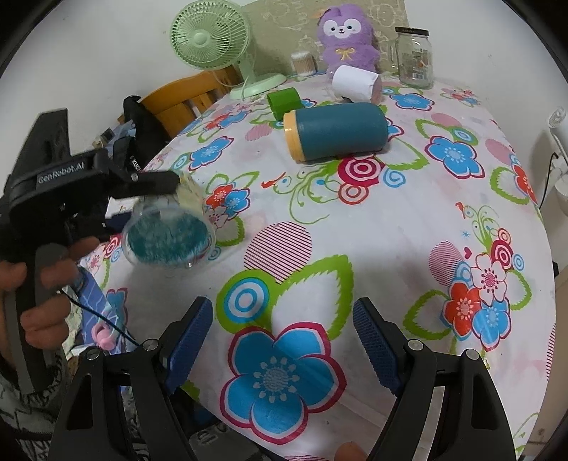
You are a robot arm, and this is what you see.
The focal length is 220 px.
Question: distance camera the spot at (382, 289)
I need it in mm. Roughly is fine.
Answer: Around 140 mm.

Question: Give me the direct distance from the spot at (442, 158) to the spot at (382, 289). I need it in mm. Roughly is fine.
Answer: Around 177 mm.

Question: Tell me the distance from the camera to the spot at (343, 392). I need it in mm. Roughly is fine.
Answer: Around 110 mm.

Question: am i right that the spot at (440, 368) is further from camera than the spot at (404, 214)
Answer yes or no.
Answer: No.

